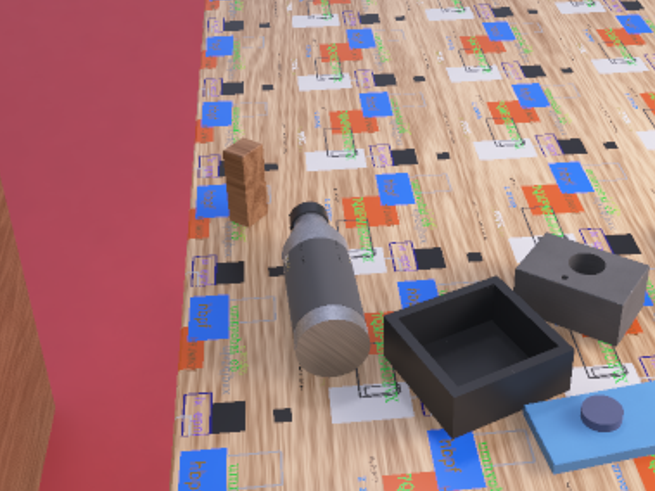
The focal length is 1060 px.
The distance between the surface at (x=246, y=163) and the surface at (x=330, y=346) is 0.194m.
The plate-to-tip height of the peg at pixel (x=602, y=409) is 0.007m.
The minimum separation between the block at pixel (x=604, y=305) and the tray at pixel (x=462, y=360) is 0.015m.
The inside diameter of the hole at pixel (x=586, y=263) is 0.026m.
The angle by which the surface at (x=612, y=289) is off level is 0°.
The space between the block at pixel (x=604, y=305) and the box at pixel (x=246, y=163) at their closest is 0.225m.
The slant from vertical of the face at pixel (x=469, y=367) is 90°.
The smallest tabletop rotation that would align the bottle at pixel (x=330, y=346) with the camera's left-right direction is 83°.
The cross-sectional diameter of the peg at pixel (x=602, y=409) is 0.026m.
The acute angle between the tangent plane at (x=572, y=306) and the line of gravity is 0°.
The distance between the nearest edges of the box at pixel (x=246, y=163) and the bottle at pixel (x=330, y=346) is 0.043m.
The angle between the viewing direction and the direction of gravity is 54°.
